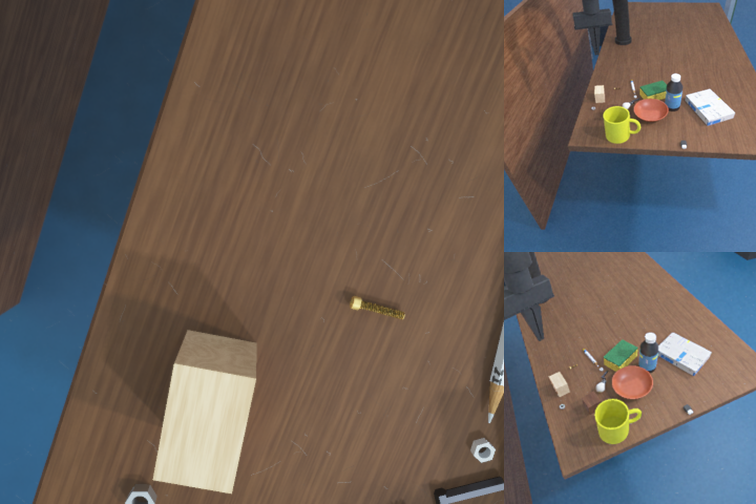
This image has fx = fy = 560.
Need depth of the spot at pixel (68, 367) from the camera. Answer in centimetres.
Around 96.6 cm.

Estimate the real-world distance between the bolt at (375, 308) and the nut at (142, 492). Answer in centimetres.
Around 14.7 cm.

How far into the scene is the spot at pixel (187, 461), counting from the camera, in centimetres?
Around 23.5 cm.

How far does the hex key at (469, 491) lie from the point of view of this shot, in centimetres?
Around 27.7 cm.

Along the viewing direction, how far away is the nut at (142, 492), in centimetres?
Around 27.7 cm.

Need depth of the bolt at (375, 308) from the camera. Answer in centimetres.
Around 26.1 cm.

